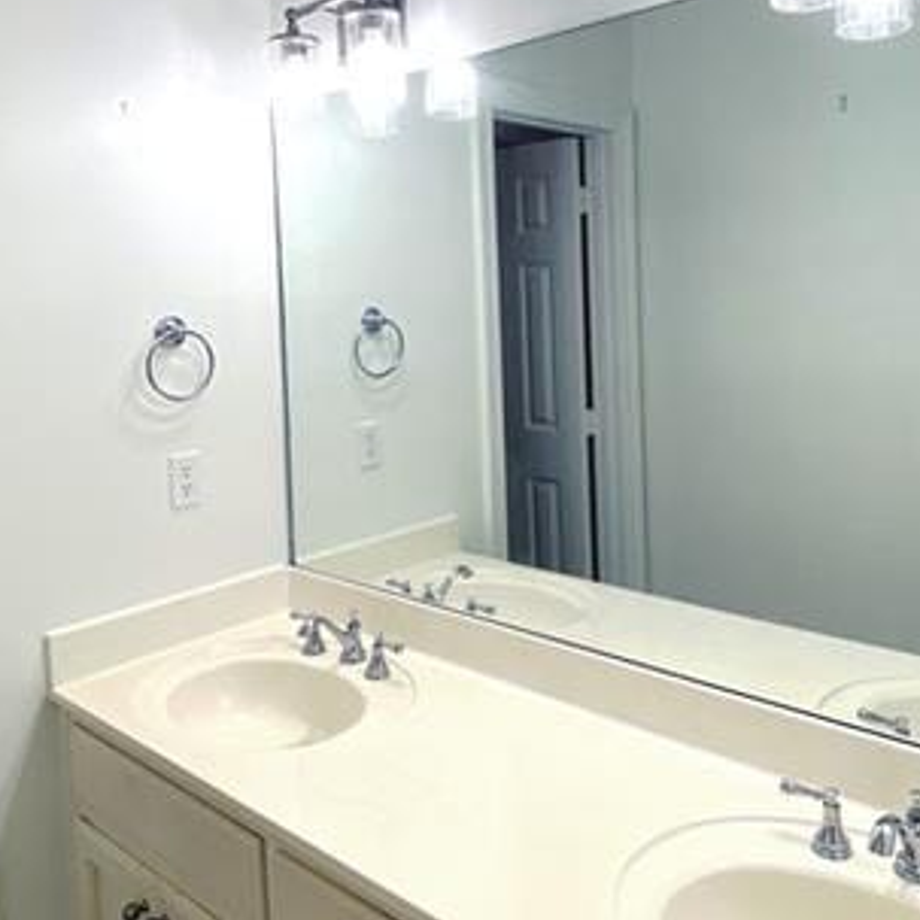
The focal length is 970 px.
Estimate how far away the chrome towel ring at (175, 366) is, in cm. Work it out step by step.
Opposite edges: (178, 315), (178, 407)
Real size: about 18.4 cm
Size in pixels = 407 - 315 = 92 px
Distance = focal length * real size / size in pixels = 970 * 18.4 / 92 = 194.0 cm
